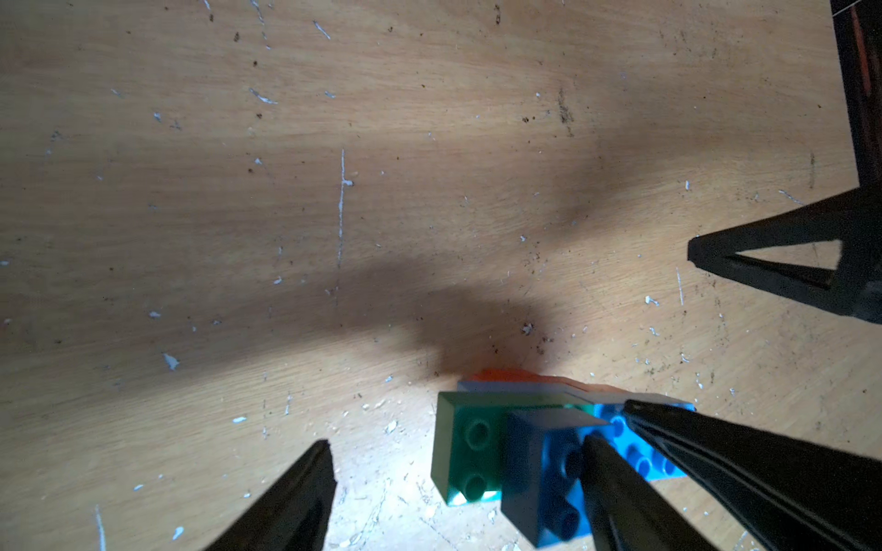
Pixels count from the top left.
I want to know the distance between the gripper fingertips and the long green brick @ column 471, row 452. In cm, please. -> 0.7cm from the fingertips.
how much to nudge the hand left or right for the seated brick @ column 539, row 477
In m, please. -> About 0.025m right, I think.
